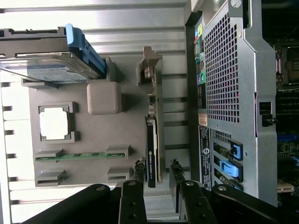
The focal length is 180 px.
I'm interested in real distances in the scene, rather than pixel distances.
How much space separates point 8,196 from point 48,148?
113 millimetres

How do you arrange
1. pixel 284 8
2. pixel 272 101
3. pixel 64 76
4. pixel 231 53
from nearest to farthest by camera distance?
1. pixel 272 101
2. pixel 231 53
3. pixel 64 76
4. pixel 284 8

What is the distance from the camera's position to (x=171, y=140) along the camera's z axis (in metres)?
0.31

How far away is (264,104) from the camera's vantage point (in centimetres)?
14.4

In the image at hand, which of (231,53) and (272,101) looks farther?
(231,53)

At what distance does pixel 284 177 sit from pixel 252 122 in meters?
0.23

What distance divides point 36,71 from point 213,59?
20.6 centimetres

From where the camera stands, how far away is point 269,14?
289mm

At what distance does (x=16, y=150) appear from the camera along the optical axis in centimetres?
30.8

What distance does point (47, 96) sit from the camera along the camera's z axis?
29.8 cm

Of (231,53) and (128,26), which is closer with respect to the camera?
(231,53)

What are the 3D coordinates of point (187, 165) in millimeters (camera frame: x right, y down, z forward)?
(66, 87, 314)

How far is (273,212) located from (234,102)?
11.9 centimetres

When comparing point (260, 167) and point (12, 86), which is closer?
point (260, 167)

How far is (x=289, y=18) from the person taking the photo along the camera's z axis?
291mm

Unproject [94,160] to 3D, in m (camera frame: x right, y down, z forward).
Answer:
(-0.091, 0.077, 0.305)

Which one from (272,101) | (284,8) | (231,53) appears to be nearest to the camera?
(272,101)

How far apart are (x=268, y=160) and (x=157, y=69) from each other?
8.44 inches

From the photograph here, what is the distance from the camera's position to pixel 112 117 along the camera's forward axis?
0.998 ft

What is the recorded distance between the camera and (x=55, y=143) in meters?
0.30

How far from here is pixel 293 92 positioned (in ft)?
0.97

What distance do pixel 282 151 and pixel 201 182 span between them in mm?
144

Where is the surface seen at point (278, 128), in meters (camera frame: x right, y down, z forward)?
(0.212, 0.024, 0.298)
